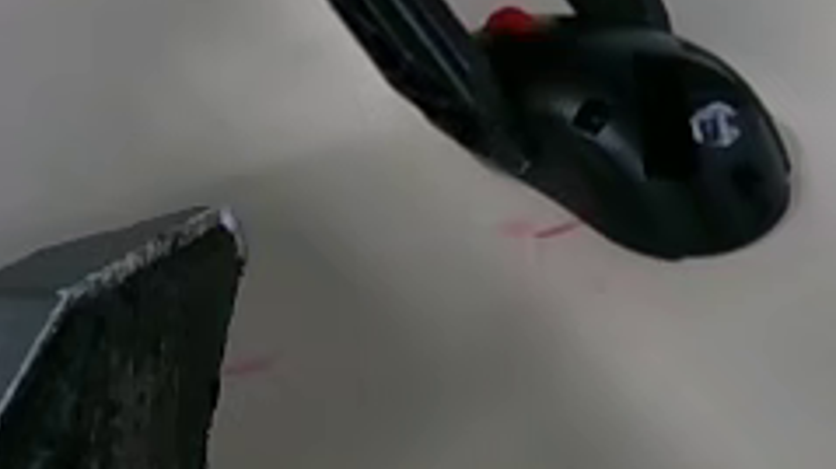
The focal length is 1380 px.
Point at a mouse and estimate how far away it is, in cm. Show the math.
Position in the image: (655, 141)
Endpoints: (522, 126), (789, 159)
Apparent span = sqrt((789 - 522)**2 + (159 - 126)**2) = 269 px
Actual span ~ 6.9 cm
Distance = focal length * actual span / apparent span = 1380 * 6.9 / 269 = 35.4 cm
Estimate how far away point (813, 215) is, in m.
0.354
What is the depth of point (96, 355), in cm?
7.4
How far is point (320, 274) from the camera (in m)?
0.334
